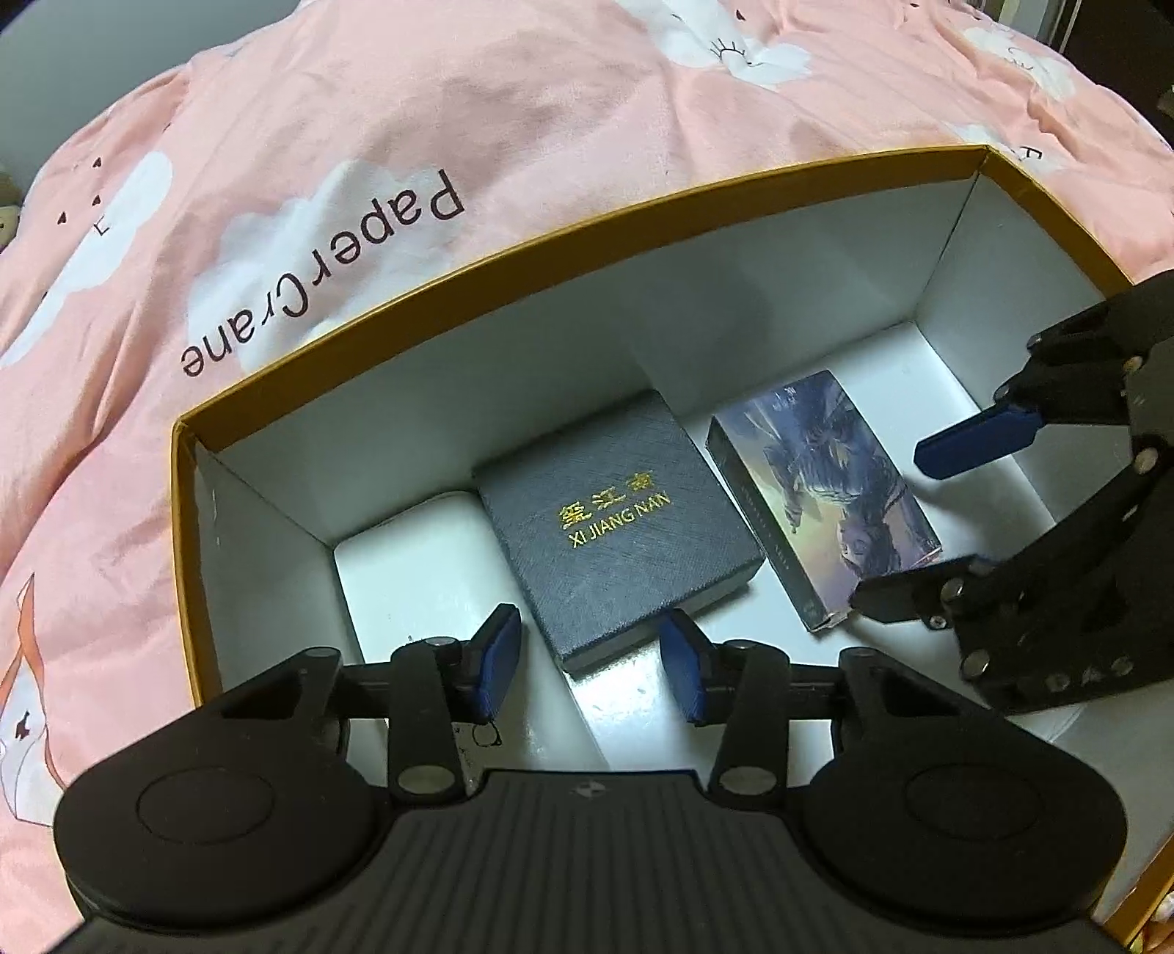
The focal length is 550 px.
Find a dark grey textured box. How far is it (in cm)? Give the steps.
Position in the image: (613, 518)
Opposite edges: (518, 577), (714, 475)
Span in pixels = sqrt((714 - 518)^2 + (577 - 475)^2) = 221 px
Actual span ≈ 7.2 cm
Distance = focal length * actual span / span in pixels = 550 * 7.2 / 221 = 17.9 cm
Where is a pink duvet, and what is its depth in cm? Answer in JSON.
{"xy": [356, 150], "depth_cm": 21.4}
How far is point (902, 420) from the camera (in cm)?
21.8
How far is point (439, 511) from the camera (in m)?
0.184
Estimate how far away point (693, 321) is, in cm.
16.9
